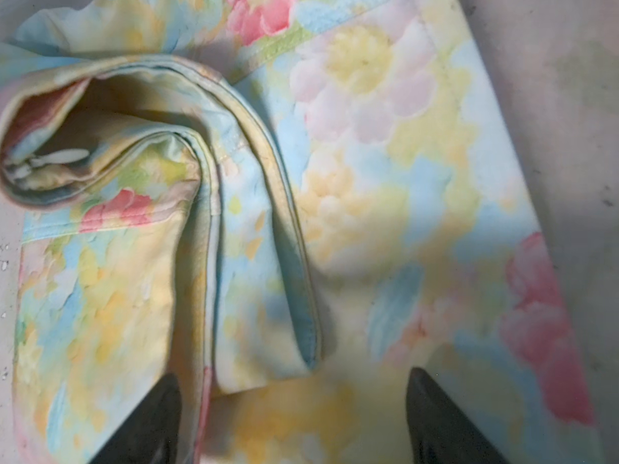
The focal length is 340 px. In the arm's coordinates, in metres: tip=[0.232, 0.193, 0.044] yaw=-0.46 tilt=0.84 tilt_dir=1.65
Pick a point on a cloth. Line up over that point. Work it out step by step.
Cloth: at (267, 198)
Going straight down, the gripper lands at: (317, 368)
Error right in the image ~ -0.013 m
Error up in the image ~ 0.054 m
Image right, in the arm's axes = (cos(yaw), sin(yaw)) = (cos(-0.46), sin(-0.46)) = (0.896, -0.444)
Image up, in the arm's axes = (-sin(yaw), cos(yaw)) = (0.444, 0.896)
Move = error right * image right + error up * image up = -0.013 * (0.896, -0.444) + 0.054 * (0.444, 0.896) = (0.012, 0.054) m
Target = tip + move = (0.232, 0.193) + (0.012, 0.054) = (0.244, 0.247) m
Length of the move = sqrt(0.012**2 + 0.054**2) = 0.055 m
Lined up to begin with (within 0.02 m)? 0.055 >= 0.02, so no
